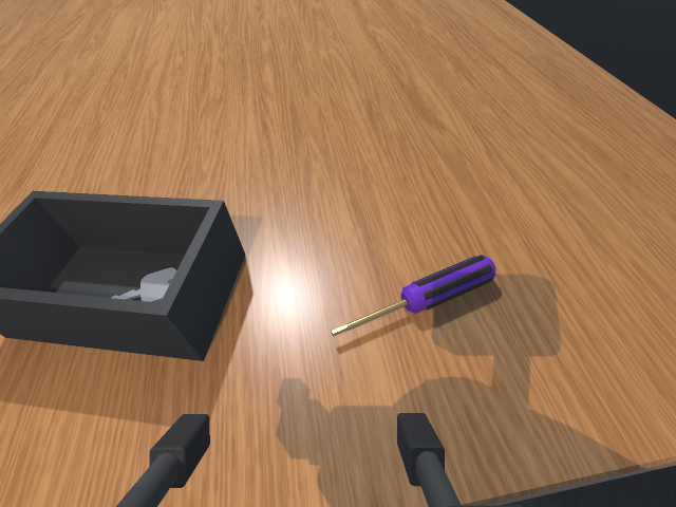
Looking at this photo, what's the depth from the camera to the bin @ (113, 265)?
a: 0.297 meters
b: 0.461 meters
a
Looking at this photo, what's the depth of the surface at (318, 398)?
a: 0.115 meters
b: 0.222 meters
b
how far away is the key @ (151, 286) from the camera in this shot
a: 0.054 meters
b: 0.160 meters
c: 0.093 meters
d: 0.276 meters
d
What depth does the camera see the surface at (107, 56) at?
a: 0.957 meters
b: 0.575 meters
b
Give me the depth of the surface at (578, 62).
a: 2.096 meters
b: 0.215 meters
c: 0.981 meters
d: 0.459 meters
d
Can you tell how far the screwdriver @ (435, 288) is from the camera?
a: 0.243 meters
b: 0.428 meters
a
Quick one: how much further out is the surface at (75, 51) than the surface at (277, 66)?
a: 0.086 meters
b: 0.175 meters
a
